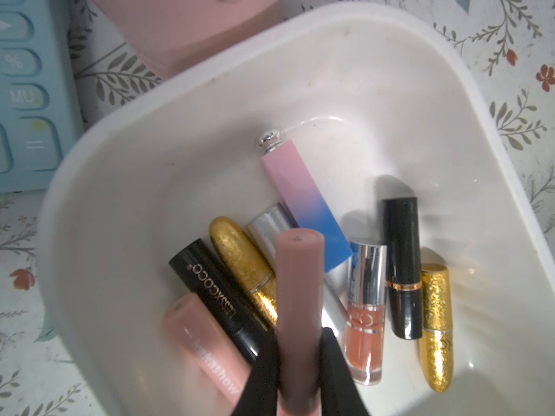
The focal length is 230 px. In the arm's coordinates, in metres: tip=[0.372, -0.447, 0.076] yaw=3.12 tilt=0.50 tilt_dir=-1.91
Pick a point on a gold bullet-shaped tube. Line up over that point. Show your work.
Gold bullet-shaped tube: pixel (436, 353)
Where the gripper would land: (296, 339)
Offset right in the picture ~ 0.089 m
Offset up in the picture ~ -0.030 m
Picture right, in the arm's axes = (cos(yaw), sin(yaw)) = (cos(3.12), sin(3.12)) = (-1.000, 0.022)
Picture up, in the arm's axes = (-sin(yaw), cos(yaw)) = (-0.022, -1.000)
Move = offset right * picture right + offset up * picture up = 0.089 * (-1.000, 0.022) + (-0.030) * (-0.022, -1.000) = (-0.088, 0.032) m
Target = tip + move = (0.372, -0.447) + (-0.088, 0.032) = (0.284, -0.415) m
Distance to move = sqrt((-0.088)**2 + 0.032**2) = 0.094 m
Lined up to begin with (within 0.02 m)? 0.094 >= 0.02, so no
